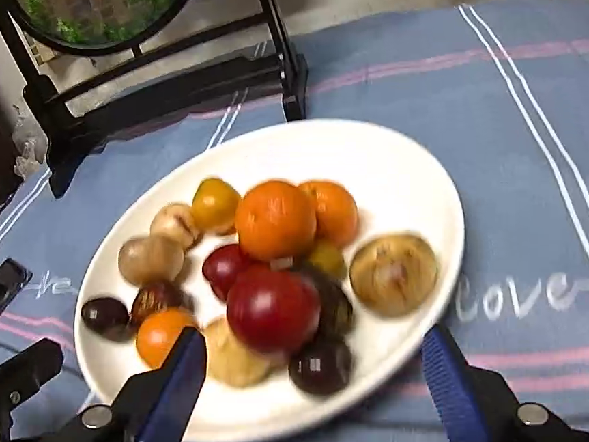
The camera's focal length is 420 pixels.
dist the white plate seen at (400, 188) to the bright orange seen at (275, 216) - 96 millimetres
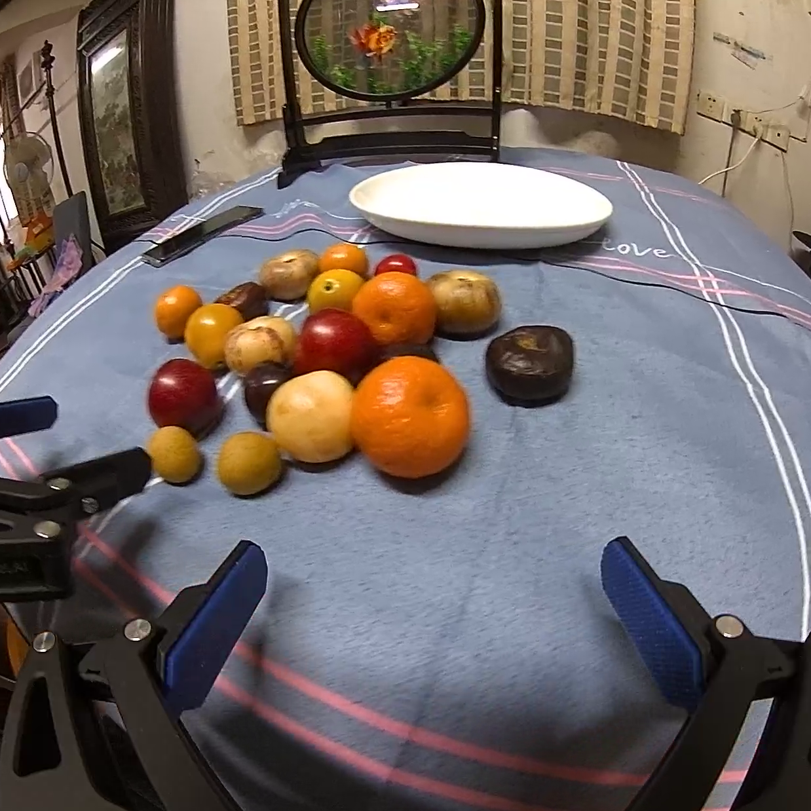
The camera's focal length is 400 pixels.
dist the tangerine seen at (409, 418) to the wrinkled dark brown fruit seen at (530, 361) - 72 millimetres
